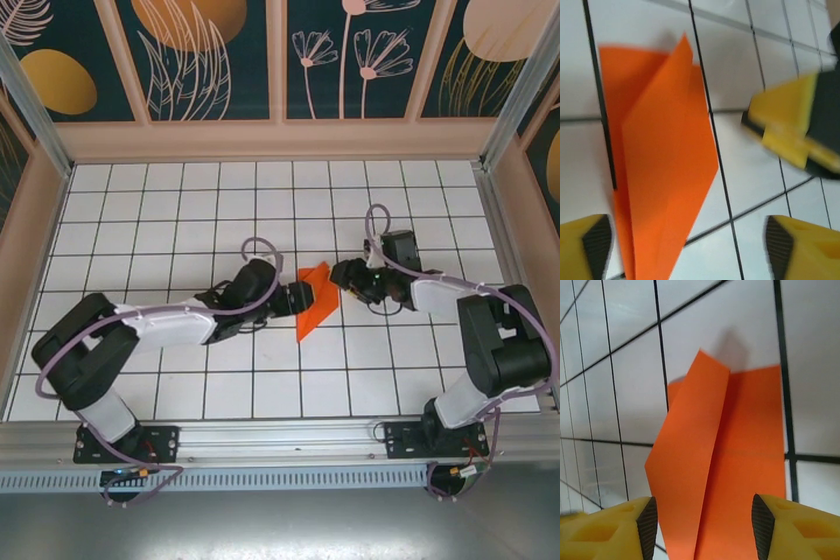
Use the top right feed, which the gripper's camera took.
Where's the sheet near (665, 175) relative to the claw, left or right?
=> left
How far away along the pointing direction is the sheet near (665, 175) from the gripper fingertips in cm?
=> 6.6 cm
